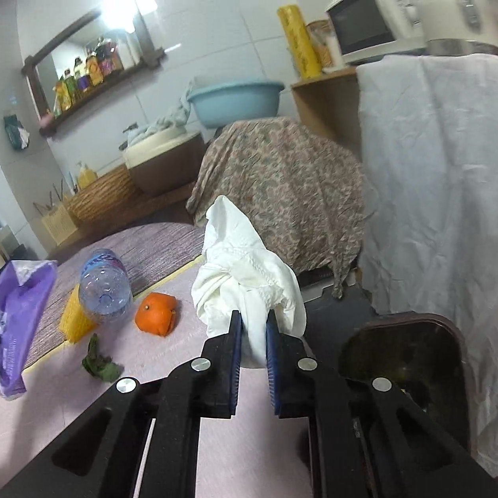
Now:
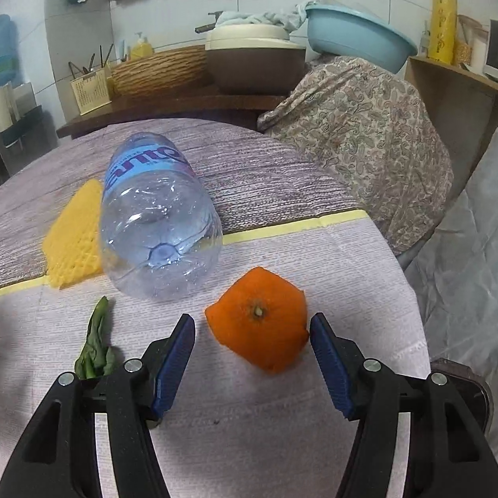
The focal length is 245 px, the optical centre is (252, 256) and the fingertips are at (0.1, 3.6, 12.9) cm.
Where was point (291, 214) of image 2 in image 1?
[179, 264]
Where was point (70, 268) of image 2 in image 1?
[76, 330]
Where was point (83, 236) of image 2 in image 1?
[79, 313]
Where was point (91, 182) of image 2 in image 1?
[76, 286]
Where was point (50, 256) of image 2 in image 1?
[65, 331]
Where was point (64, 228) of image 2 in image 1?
[68, 314]
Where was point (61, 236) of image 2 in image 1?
[68, 320]
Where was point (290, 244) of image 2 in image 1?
[178, 280]
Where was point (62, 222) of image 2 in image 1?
[67, 312]
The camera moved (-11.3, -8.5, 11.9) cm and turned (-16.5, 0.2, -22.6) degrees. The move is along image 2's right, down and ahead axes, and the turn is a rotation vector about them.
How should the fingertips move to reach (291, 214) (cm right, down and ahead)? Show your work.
Same point in image 1: (179, 264)
Lens distortion: small
With the camera's turn undone = (179, 264) rotated by (16.5, -0.2, 22.6) degrees = (191, 163)
Parallax in x = 191 - 291 = -100 px
Pixels from centre = 191 - 252 = -61 px
Depth = (focal length · move right - pixels from centre · move ahead) / parallax = (245 · (-11.3) - (-61) · 11.9) / (-100) = (-2768.5 - (-725.9)) / (-100) = -2042.6 / (-100) = 20.4 cm
Right of the camera = (x - centre x) · depth / focal length = (291 - 252) · 20.4 / 245 = 3.2 cm
Down from the camera = (y - centre y) · depth / focal length = (214 - 256) · 20.4 / 245 = -3.5 cm
Offset = (right, down, depth) - fingertips = (3.2, -3.5, 20.4) - (0.1, 3.6, 12.9) = (3.1, -7.1, 7.5) cm
Would closing now pinch that exact spot? no
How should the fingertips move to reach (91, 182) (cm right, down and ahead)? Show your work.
Same point in image 1: (76, 286)
Lens distortion: noticeable, but triangulation still works here
With the camera's turn undone = (76, 286) rotated by (16.5, -0.2, 22.6) degrees = (83, 142)
Parallax in y = 142 - 182 = -40 px
Pixels from centre = 142 - 256 = -114 px
Depth = (focal length · move down - pixels from centre · move ahead) / parallax = (245 · (-8.5) - (-114) · 11.9) / (-40) = (-2082.5 - (-1356.6)) / (-40) = -725.9 / (-40) = 18.1 cm
Right of the camera ≈ -14.9 cm
Down from the camera ≈ -6.8 cm
Offset = (right, down, depth) - fingertips = (-14.9, -6.8, 18.1) - (0.1, 3.6, 12.9) = (-15.0, -10.4, 5.2) cm
Would closing now pinch that exact spot? no
